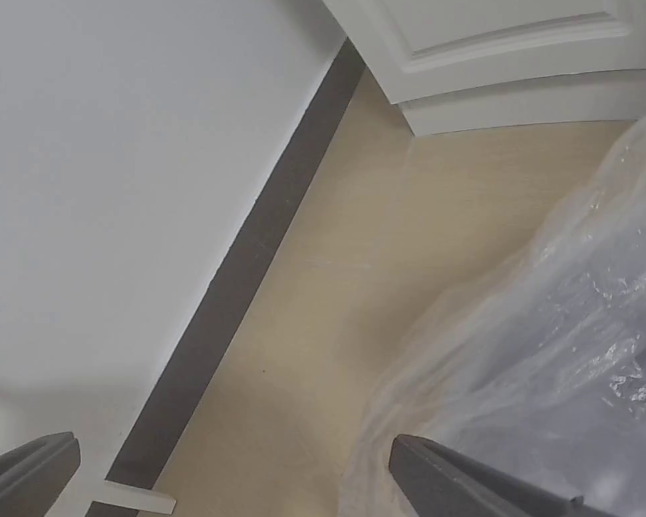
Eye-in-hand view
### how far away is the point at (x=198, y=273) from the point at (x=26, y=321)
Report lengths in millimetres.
268

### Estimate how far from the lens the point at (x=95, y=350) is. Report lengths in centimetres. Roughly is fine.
40

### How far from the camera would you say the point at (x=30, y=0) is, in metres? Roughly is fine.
0.28

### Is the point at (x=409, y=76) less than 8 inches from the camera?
no

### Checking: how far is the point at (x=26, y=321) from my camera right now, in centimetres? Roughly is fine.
32

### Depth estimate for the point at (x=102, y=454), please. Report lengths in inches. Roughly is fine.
16

